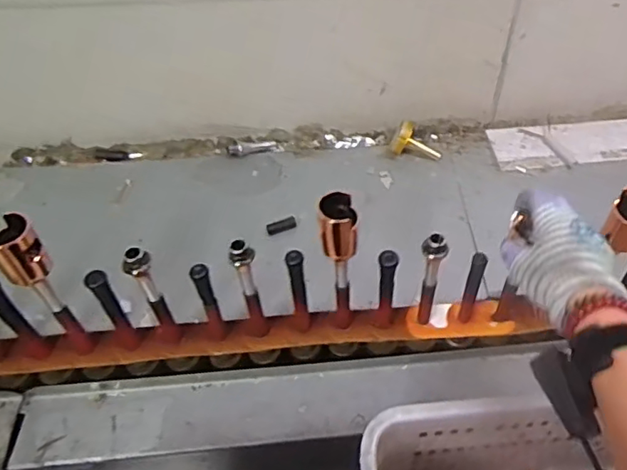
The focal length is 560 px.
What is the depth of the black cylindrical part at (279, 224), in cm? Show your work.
Edge pixels: (266, 231), (296, 220)
Real span ≈ 5.0 cm
Span in the image = sqrt((296 - 266)^2 + (231 - 220)^2) = 32 px
Depth = focal length * real span / span in the image = 560 * 5.0 / 32 = 87.5 cm
